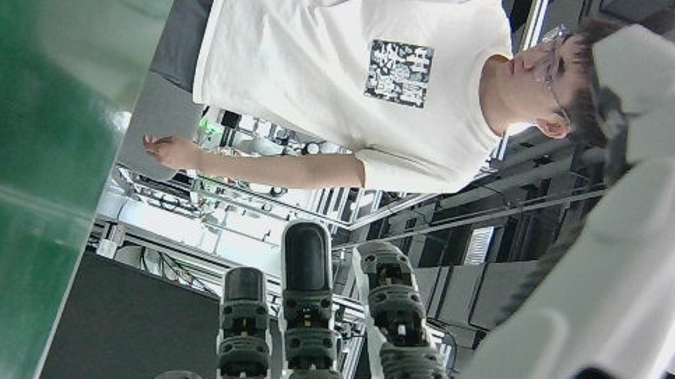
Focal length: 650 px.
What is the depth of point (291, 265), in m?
0.226
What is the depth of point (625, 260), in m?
0.075
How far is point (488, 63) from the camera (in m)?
1.143
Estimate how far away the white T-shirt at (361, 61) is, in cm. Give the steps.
Real size ≈ 48.1 cm
Edges: (203, 41), (479, 77)
Size in the image = sqrt((479 - 203)^2 + (77 - 41)^2) = 278 px
Distance from the camera = focal length * real size / size in the image = 650 * 48.1 / 278 = 112.5 cm
